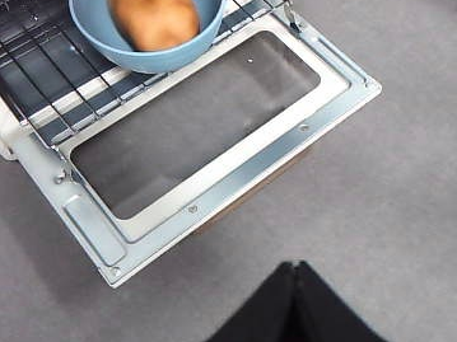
**Question:** Tell me how far the end effector's fingertips are from the oval orange-brown potato. Reply in plain English.
**Answer:** I'd put it at 376 mm.

